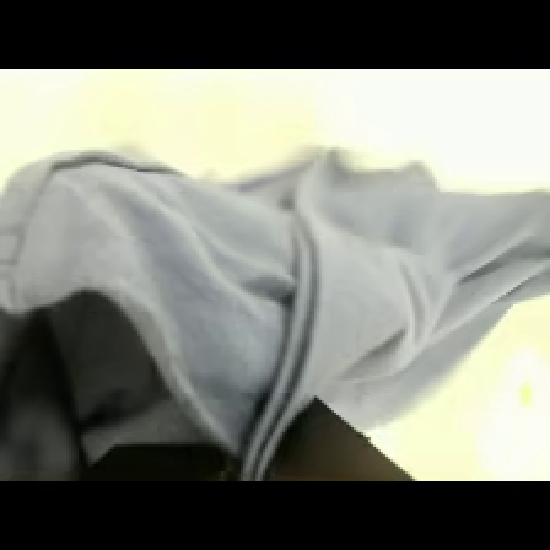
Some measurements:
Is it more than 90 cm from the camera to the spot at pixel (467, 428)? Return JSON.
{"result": false}

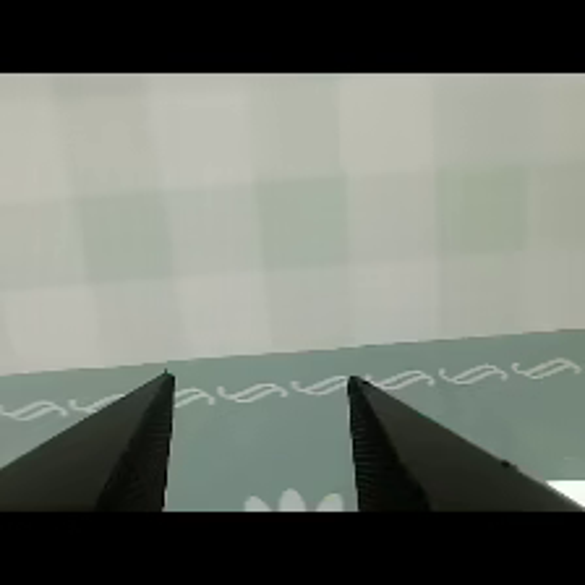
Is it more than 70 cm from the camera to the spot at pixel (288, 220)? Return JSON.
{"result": false}

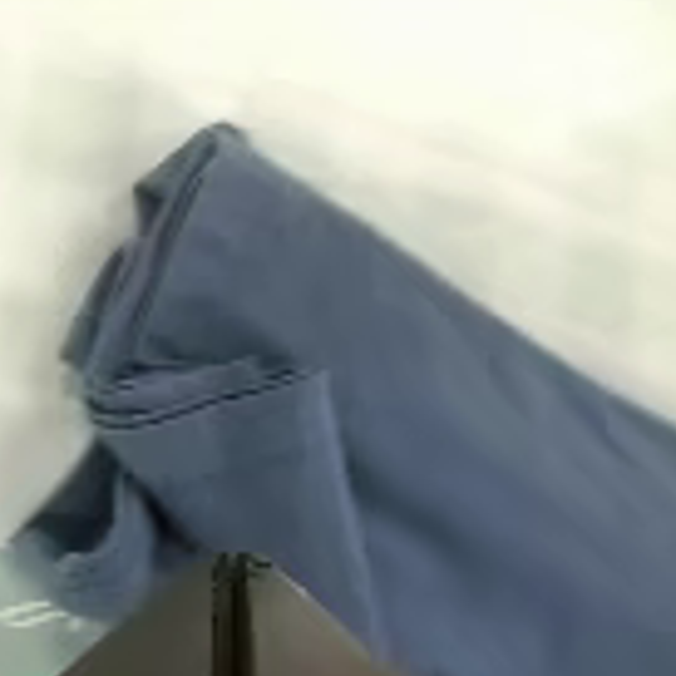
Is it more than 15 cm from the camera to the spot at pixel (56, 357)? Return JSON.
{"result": true}

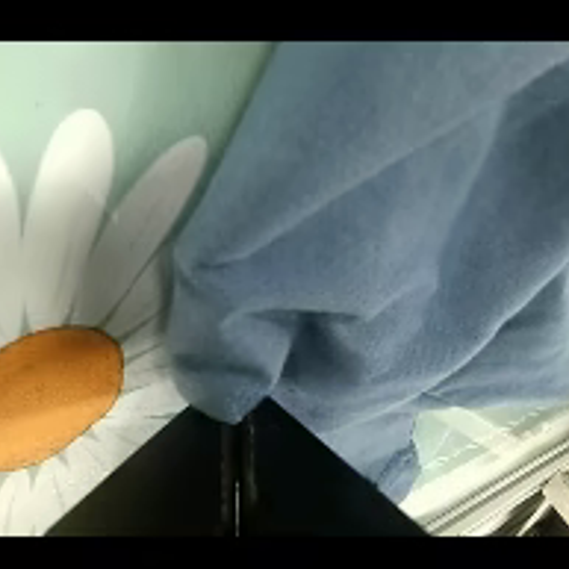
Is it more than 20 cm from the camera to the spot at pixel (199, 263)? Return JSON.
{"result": false}

